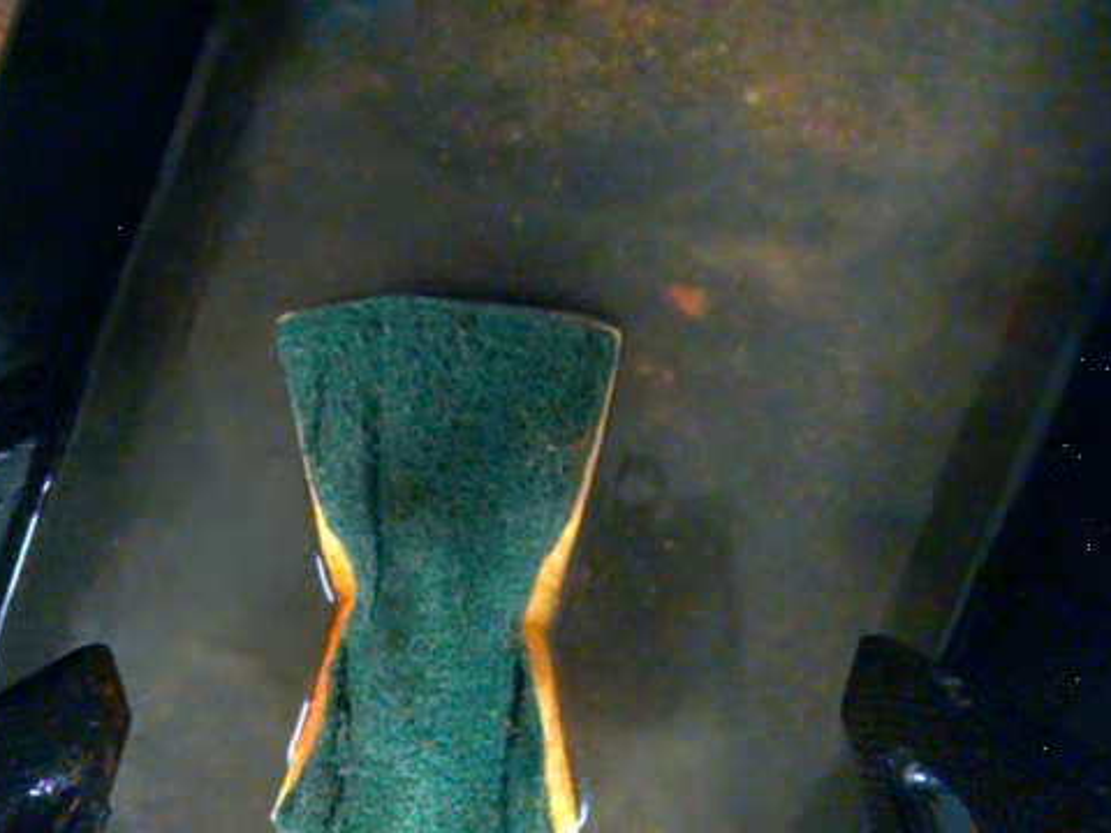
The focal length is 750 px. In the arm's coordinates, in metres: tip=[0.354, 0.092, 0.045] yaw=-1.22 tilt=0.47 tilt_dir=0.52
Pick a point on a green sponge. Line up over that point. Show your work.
Green sponge: at (450, 392)
Going straight down, the gripper lands at: (501, 620)
Gap right in the image ≈ -0.009 m
Gap up in the image ≈ 0.039 m
Image right, in the arm's axes = (cos(yaw), sin(yaw)) = (cos(-1.22), sin(-1.22)) = (0.344, -0.939)
Image up, in the arm's axes = (-sin(yaw), cos(yaw)) = (0.939, 0.344)
Move = gap right × image right + gap up × image up = -0.009 × (0.344, -0.939) + 0.039 × (0.939, 0.344) = (0.034, 0.022) m
New position = tip + move = (0.354, 0.092) + (0.034, 0.022) = (0.388, 0.114) m
Length of the move = √(0.034² + 0.022²) = 0.040 m
Lined up to begin with (within 0.02 m)? 0.040 ≥ 0.02, so no
